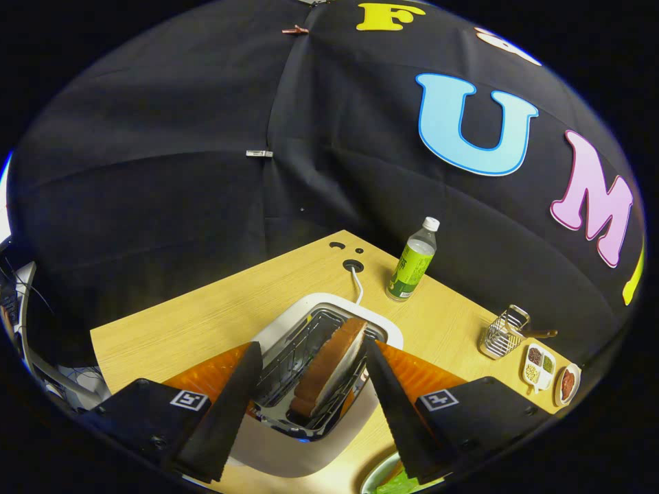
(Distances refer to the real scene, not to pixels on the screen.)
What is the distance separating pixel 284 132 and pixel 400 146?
431mm

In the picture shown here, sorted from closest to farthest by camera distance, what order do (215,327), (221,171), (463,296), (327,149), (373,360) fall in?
(373,360)
(215,327)
(463,296)
(221,171)
(327,149)

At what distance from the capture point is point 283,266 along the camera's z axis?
21.19 inches

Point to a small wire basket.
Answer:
(503, 334)

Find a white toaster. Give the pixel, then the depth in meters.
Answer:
(383,329), 0.200 meters

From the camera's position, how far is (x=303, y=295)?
18.00 inches

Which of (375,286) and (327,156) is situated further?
(327,156)

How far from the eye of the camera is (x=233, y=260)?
836 millimetres

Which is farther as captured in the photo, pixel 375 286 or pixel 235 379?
pixel 375 286

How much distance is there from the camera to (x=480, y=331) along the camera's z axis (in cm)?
41.0

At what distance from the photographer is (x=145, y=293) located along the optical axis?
556 millimetres

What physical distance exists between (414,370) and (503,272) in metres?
0.57

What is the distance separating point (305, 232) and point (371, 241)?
0.944 ft

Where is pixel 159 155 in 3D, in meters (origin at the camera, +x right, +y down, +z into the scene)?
(-0.470, -0.304, 0.445)

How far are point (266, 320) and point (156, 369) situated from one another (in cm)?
23.3

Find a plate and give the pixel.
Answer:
[375, 479]

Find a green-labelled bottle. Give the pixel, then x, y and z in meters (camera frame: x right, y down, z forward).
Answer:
(412, 264), at (0.169, 0.039, 0.433)

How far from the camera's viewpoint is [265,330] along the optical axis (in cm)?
18.5

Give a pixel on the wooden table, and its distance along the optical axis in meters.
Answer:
(204, 322), 0.343 meters

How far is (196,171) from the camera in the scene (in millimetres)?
572

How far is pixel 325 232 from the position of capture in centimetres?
85.4

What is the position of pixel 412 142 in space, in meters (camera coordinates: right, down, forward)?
(0.233, -0.337, 0.537)
